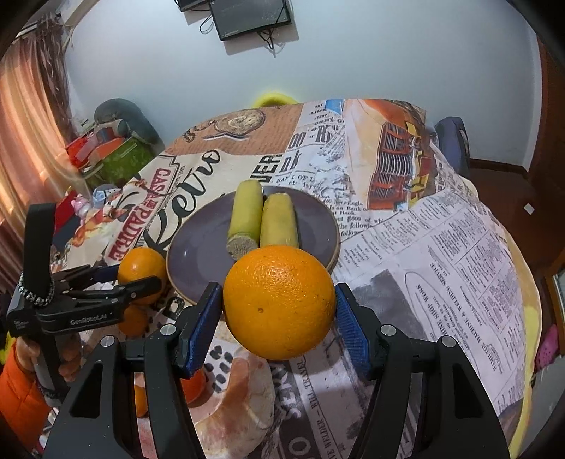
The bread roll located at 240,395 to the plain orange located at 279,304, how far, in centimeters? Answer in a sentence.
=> distance from the bread roll located at 240,395 to the plain orange located at 279,304 is roughly 9.2 centimeters
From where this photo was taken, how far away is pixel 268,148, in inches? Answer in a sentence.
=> Pixel 268,148 appears at a camera distance of 16.3 inches.
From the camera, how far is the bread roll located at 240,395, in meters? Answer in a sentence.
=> From the viewpoint of this photo, the bread roll located at 240,395 is 0.123 meters away.
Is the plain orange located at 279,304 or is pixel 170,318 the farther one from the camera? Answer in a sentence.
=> Checking the plain orange located at 279,304 against pixel 170,318, the farther from the camera turns out to be pixel 170,318.
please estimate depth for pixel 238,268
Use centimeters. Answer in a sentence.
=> Measured from the camera, pixel 238,268 is 10.9 centimeters away.
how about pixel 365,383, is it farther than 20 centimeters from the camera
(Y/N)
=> N
